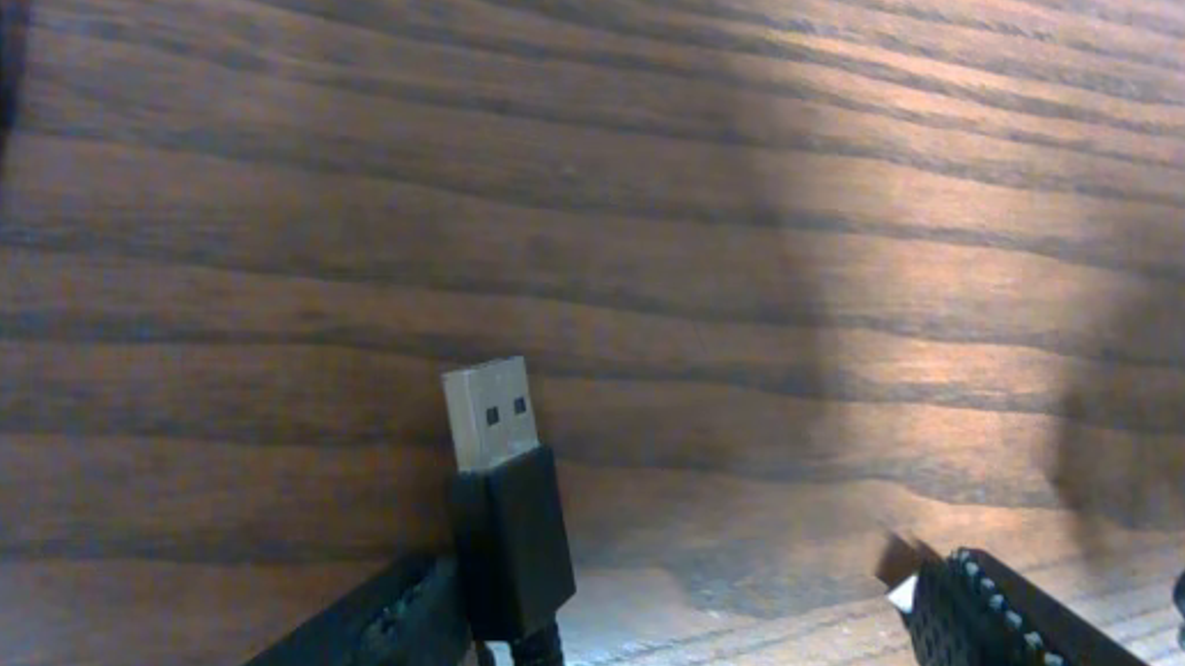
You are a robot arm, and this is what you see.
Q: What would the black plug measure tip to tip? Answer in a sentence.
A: I'd guess 34mm.
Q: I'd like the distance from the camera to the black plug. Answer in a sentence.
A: It's roughly 91mm from the lens.
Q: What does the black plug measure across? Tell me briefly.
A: Around 13mm, I'd say.
